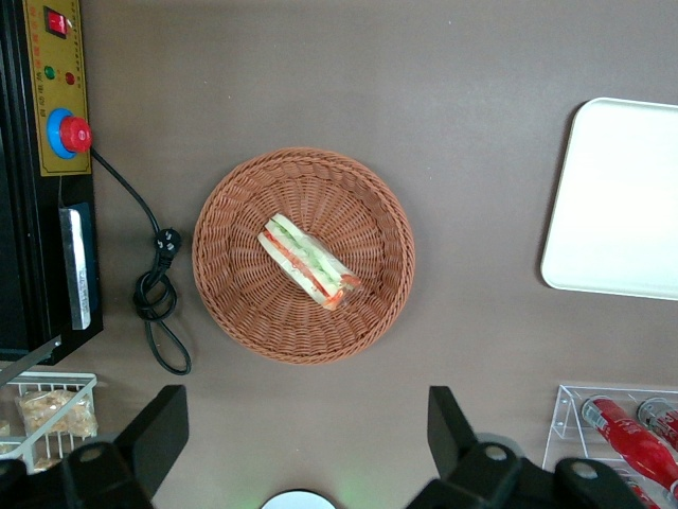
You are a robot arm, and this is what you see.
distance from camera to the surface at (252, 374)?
64.1 centimeters
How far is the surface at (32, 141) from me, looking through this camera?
44.2 centimeters
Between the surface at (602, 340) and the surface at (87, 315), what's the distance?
73.5 centimeters
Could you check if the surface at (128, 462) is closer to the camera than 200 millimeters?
yes
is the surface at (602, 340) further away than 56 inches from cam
no
